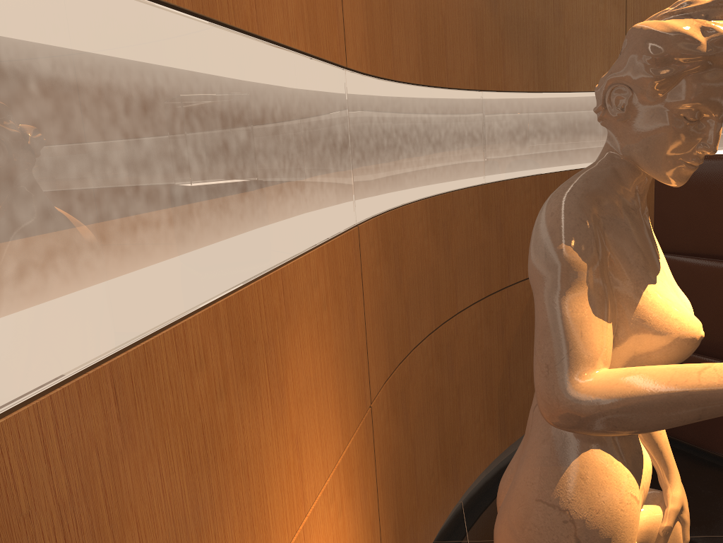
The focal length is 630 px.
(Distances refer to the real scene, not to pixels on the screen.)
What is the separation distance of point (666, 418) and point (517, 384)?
8.14 ft

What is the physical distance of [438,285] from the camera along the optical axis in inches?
96.8

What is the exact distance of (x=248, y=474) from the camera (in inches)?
39.8

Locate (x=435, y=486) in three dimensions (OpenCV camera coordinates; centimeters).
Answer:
(30, 85, 250)

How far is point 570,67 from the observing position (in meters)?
3.26

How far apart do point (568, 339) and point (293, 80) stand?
29.1 inches

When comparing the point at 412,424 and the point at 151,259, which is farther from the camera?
the point at 412,424

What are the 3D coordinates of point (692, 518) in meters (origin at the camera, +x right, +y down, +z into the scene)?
(1.41, 1.05, 2.67)

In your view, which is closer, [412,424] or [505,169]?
[412,424]

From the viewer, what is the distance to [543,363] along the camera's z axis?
887mm

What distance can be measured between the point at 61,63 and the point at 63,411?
0.34m

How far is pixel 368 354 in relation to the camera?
5.76ft

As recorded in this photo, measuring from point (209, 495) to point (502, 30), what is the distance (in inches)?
99.8

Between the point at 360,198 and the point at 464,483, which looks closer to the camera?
the point at 360,198

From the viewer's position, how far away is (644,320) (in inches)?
35.7

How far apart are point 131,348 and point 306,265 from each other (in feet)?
1.94

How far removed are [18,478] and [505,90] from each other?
2711 millimetres

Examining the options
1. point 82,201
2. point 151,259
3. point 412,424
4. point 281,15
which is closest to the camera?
point 82,201

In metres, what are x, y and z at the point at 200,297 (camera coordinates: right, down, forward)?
(-0.23, 0.04, 0.88)

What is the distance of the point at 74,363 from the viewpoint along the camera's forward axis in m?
0.64

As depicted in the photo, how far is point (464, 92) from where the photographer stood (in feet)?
8.54

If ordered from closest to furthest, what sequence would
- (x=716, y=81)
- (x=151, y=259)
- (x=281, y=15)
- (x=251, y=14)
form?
(x=151, y=259) → (x=716, y=81) → (x=251, y=14) → (x=281, y=15)

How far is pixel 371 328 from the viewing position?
180cm
